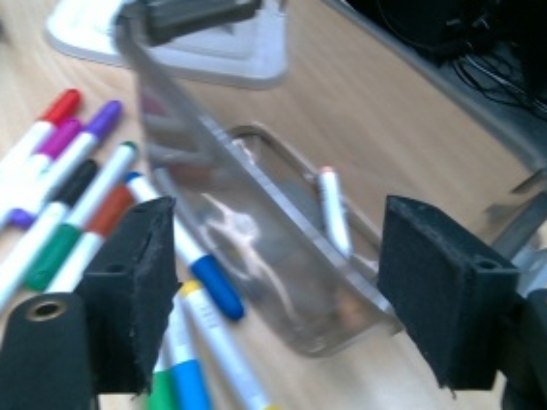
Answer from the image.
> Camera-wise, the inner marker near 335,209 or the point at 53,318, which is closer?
the point at 53,318
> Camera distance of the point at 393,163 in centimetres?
33.1 cm
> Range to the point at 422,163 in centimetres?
31.2 cm
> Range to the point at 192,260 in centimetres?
28.0 cm
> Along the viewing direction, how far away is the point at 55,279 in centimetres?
24.9 cm
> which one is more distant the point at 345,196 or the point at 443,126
the point at 345,196
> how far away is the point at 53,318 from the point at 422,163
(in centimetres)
29.1 cm
